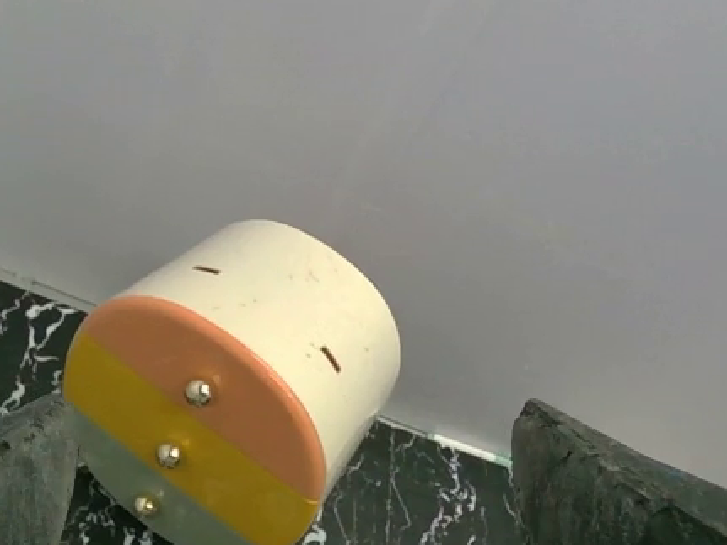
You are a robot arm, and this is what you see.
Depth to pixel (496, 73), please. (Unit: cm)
65.1 cm

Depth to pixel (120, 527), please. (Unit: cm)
61.2 cm

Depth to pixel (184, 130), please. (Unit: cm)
69.3 cm

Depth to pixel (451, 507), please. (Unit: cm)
80.0 cm

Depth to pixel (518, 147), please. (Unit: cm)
69.0 cm

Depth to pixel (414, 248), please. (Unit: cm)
75.9 cm

